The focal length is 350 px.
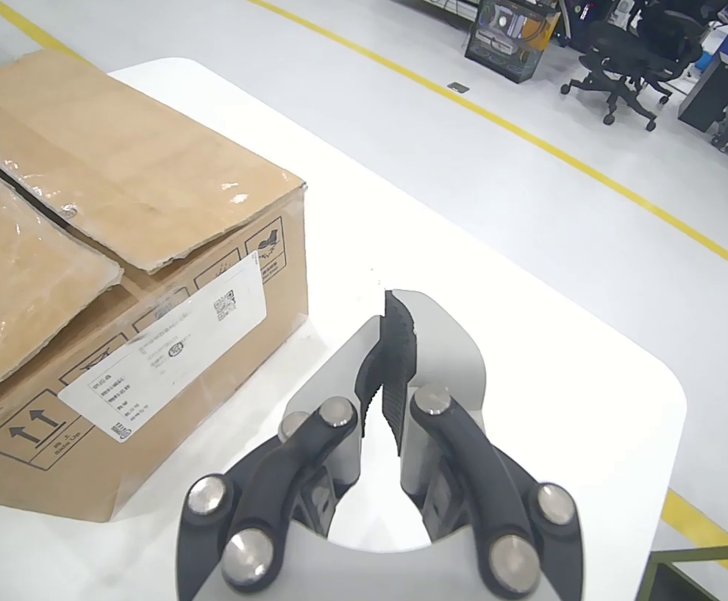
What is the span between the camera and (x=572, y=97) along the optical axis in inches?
92.41

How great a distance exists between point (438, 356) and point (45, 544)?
13.10 inches

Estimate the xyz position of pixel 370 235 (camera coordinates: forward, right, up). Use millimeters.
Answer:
(456, 4, 80)

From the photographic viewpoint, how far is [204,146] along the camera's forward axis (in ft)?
0.840

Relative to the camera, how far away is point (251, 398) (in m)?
0.319

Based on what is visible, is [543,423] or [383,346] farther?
[543,423]

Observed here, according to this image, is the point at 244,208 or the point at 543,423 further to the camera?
the point at 543,423

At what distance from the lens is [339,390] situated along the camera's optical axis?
0.094 m

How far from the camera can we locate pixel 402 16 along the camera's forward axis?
2.793 meters

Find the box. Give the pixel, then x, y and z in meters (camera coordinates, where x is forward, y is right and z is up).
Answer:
(79, 238), at (0.201, -0.158, 0.034)

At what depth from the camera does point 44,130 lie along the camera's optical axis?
0.248 m

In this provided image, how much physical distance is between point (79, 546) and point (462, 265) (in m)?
0.442

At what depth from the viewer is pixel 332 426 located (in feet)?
0.263

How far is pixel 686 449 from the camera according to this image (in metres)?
0.962

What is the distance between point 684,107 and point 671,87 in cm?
46.2

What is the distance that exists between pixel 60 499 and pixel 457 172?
1.716m

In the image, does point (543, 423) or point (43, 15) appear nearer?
point (543, 423)

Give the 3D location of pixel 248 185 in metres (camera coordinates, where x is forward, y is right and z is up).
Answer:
(0.235, -0.076, 0.073)
